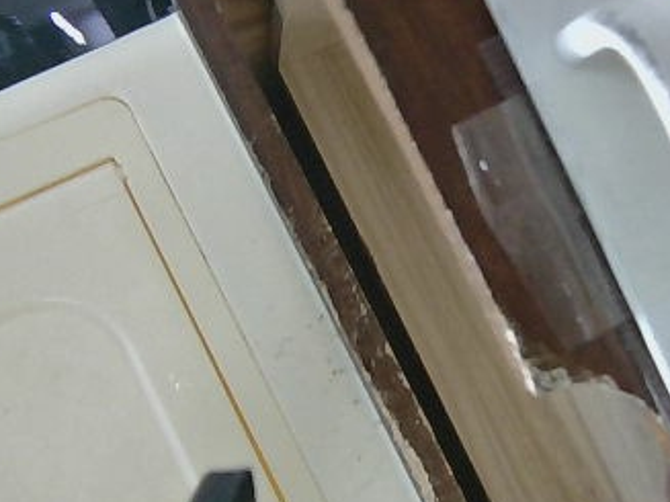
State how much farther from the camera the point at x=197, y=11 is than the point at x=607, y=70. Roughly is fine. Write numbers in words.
Six inches.

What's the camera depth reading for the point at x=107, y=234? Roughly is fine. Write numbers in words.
Twelve inches.

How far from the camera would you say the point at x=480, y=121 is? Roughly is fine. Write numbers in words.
Seven inches.

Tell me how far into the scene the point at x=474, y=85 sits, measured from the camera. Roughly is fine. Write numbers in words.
Seven inches.

